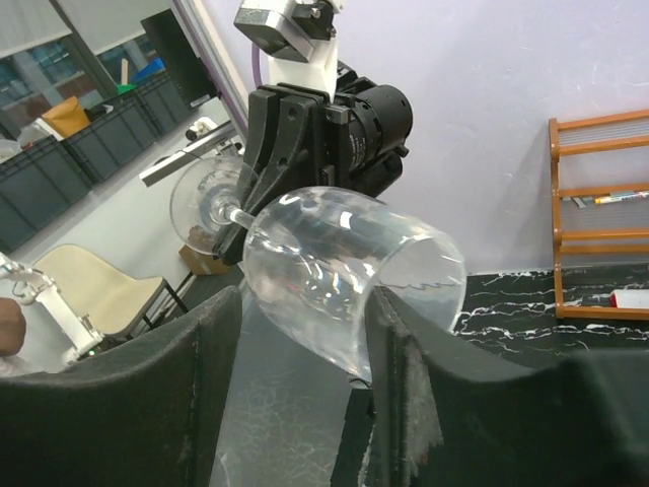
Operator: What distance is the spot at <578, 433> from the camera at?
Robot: 4.0 centimetres
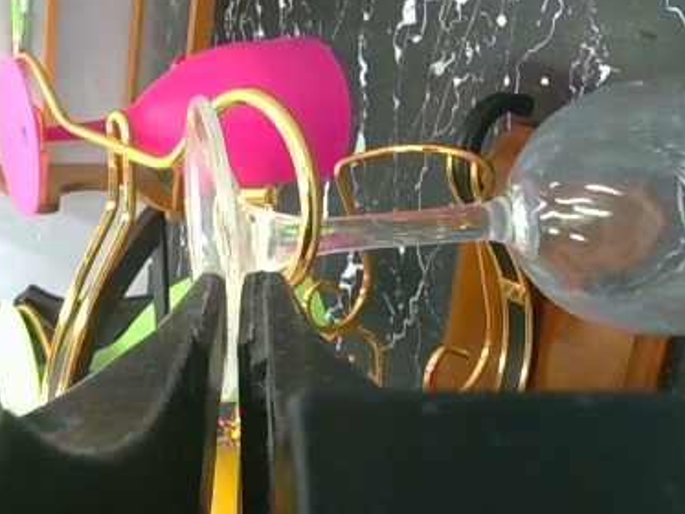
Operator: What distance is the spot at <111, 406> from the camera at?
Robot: 8.0 centimetres
